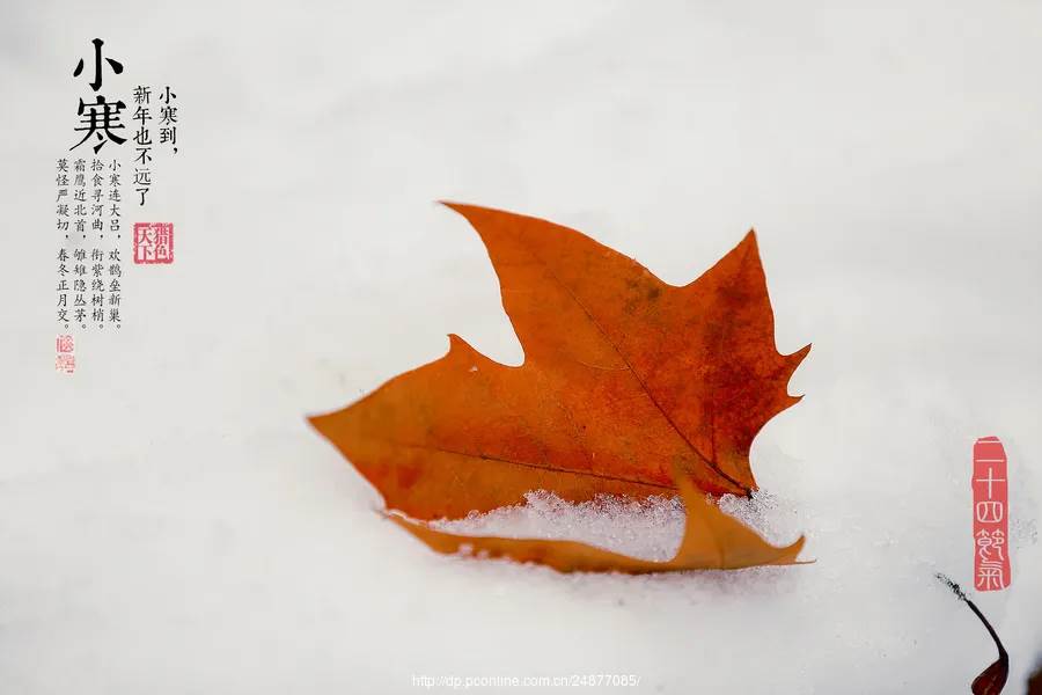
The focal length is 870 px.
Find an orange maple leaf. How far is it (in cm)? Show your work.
Pixel: (578, 383)
Endpoints: (335, 443), (807, 345)
Size in the image = √((807 - 335)² + (443 - 345)²) = 482 px
Physical size ≈ 12.5 cm
Depth = focal length × physical size / size in the image = 870 × 12.5 / 482 = 22.6 cm
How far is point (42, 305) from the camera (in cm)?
28.4
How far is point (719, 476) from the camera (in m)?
0.232
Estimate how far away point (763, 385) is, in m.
0.229
